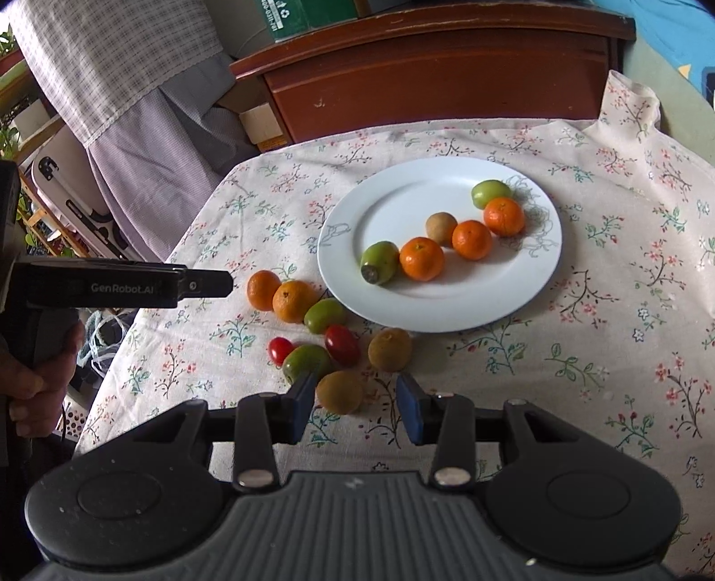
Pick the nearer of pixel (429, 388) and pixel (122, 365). pixel (429, 388)
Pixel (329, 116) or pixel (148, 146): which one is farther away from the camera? pixel (148, 146)
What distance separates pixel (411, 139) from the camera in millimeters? 368 mm
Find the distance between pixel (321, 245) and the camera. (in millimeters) 290 mm
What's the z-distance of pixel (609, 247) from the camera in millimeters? 216 mm
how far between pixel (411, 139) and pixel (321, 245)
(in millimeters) 188 mm
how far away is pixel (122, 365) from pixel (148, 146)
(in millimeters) 450 mm
